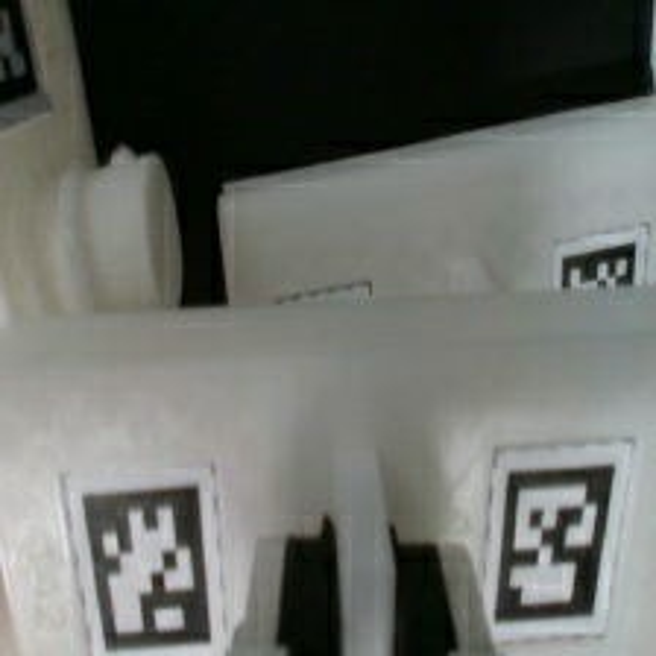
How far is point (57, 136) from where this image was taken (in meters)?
0.105

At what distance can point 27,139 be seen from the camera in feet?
0.310

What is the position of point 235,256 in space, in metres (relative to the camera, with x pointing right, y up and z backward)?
(-0.022, 0.009, -0.106)

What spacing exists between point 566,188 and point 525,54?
0.030m

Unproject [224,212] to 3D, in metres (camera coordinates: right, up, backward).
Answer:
(-0.025, 0.014, -0.104)

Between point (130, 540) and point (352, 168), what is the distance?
62 millimetres

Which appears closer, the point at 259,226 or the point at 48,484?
the point at 48,484

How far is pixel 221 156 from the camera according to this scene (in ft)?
0.414

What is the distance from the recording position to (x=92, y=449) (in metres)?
0.072

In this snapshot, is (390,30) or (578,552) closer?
(578,552)

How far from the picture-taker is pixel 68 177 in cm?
9.3

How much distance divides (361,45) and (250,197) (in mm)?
41

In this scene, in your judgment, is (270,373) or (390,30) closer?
(270,373)

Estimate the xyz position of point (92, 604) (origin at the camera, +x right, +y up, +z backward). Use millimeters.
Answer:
(-40, -26, -77)

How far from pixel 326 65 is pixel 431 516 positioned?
0.075 meters

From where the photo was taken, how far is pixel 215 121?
12.4 cm

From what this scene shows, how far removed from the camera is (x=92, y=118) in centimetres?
12.2

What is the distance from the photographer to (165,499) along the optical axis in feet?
0.244

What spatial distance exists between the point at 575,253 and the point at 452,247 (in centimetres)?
2.9

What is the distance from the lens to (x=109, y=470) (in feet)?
0.239

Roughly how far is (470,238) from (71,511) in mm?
85
